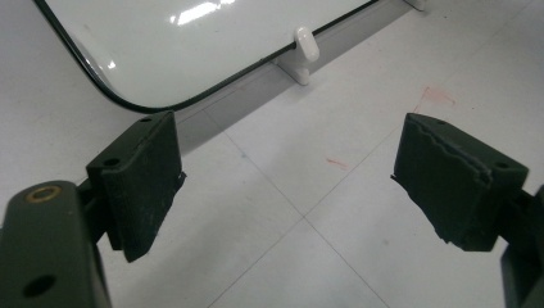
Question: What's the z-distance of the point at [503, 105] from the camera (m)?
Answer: 0.227 meters

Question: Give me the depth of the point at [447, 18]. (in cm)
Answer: 27.9 centimeters

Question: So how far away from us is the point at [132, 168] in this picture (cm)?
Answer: 7.0 centimeters

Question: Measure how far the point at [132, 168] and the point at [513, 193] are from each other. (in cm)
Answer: 9.6 centimeters

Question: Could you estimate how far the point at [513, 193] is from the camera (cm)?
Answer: 6.9 centimeters

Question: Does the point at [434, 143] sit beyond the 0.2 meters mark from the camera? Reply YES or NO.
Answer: NO

